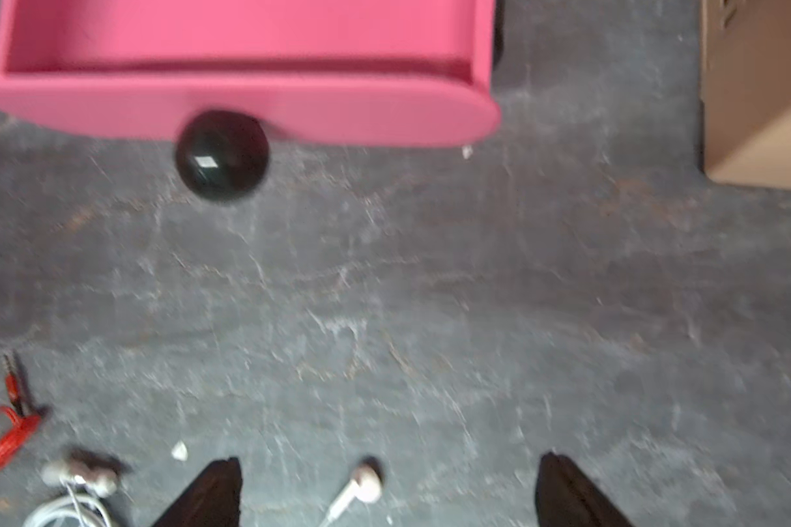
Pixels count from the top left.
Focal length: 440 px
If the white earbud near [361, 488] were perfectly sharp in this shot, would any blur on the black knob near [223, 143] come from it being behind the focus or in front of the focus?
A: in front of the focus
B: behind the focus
A
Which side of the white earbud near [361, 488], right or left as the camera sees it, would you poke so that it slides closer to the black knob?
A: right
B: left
A
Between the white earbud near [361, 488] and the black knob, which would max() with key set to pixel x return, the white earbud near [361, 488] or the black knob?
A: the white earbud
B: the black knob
A
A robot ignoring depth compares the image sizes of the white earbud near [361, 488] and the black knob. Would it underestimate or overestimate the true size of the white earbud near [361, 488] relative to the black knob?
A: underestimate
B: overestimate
A
